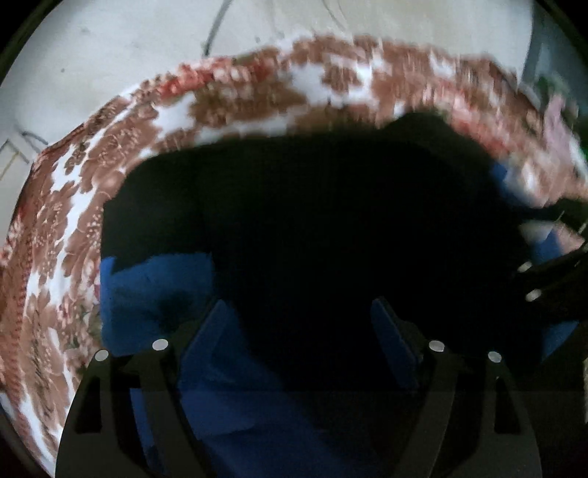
1. does the black garment at 312,221 exceed 100 mm in distance from the camera
Reply YES or NO.
YES.
2. I'd like the distance from the camera to the floral blanket at 239,99. In millimeters, please.
Approx. 335 mm.
3. please estimate depth for pixel 226,144
In millimeters, please.
Approx. 200 mm.
4. Pixel 429,91 vs pixel 328,121: is the first one farther from the camera? Reply YES or NO.
YES.
5. Find which of pixel 125,298 and pixel 296,106 lies farther from the camera.
Pixel 296,106.
6. Need to know the nearer one: pixel 164,239 or pixel 243,335.
Pixel 243,335.
7. Estimate the true distance between the floral blanket at 239,99 and the black garment at 312,221. In millimeters, please.
Approx. 309 mm.
